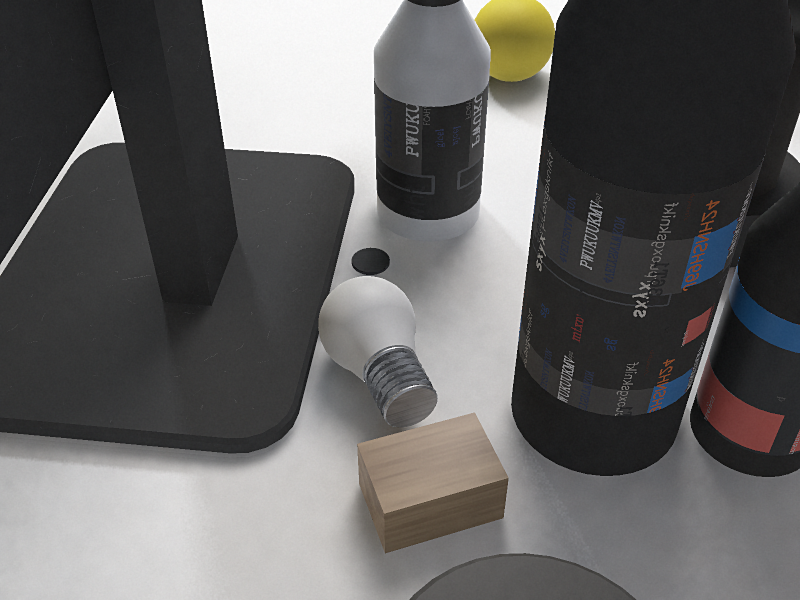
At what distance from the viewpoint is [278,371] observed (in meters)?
0.438

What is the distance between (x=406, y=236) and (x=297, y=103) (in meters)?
0.158

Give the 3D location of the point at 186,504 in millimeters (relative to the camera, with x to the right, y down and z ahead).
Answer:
(-89, 86, 396)

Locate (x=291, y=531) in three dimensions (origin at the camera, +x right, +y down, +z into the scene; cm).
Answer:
(-4.4, 9.5, 38.7)

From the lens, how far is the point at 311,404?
43.6cm

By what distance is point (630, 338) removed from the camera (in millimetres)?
349

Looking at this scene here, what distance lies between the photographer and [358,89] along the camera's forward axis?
0.640 meters

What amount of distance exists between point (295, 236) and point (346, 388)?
10.5cm

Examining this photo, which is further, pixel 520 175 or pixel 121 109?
pixel 520 175

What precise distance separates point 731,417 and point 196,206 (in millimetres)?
251

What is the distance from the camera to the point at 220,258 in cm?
47.9

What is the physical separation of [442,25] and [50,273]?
0.771ft

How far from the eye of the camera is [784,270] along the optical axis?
34.0 cm

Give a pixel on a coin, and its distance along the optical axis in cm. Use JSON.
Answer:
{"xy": [370, 261], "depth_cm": 50.7}

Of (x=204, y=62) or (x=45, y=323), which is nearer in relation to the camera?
(x=204, y=62)

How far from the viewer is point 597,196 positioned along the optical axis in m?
0.314

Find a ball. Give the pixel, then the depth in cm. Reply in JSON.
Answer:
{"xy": [516, 37], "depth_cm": 60.5}

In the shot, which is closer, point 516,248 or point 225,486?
point 225,486

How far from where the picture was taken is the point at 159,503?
1.301ft
